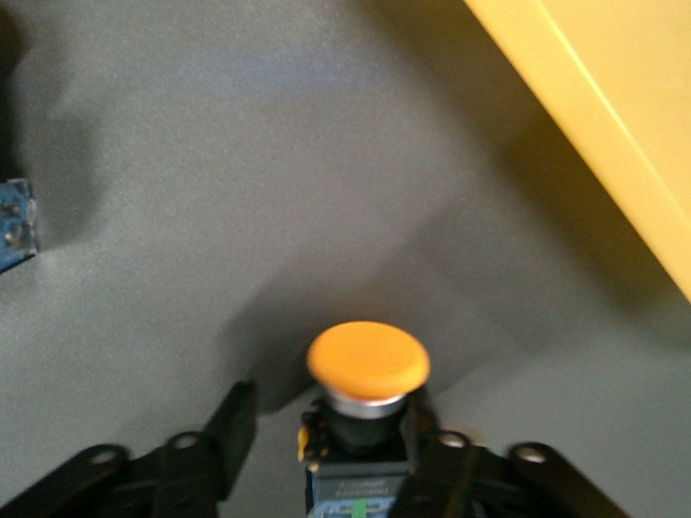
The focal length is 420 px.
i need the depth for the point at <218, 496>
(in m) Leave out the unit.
0.118
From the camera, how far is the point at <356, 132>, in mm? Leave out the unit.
134
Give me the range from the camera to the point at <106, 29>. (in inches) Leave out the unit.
4.5
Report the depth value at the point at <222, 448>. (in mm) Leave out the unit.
123
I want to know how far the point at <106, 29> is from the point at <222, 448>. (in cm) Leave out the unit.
12.4
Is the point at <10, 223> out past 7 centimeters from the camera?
yep
